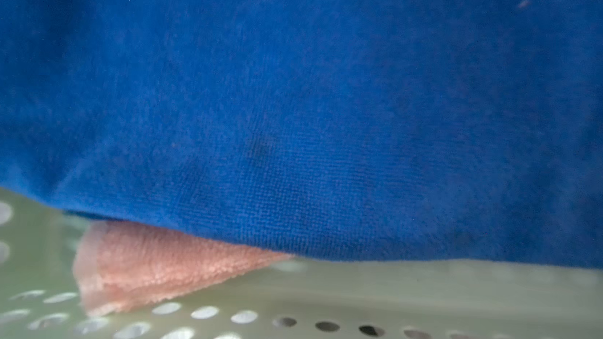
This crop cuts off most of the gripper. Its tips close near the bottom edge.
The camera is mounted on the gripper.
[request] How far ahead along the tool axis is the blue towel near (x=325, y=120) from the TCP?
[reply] That'd be 2.5 cm.
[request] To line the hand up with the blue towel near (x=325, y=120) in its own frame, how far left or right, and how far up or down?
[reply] Move the gripper 0.6 cm to the right and 7.1 cm up.
